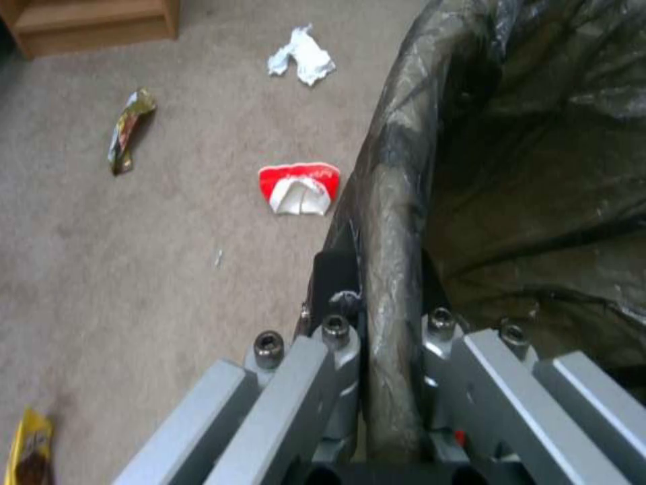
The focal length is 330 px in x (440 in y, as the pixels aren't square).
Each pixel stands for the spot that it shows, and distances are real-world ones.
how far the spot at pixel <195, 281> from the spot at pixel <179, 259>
about 51 mm

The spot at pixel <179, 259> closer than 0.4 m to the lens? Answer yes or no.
no

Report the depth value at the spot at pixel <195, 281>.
about 560 mm

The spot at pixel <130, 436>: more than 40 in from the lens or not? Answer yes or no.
no

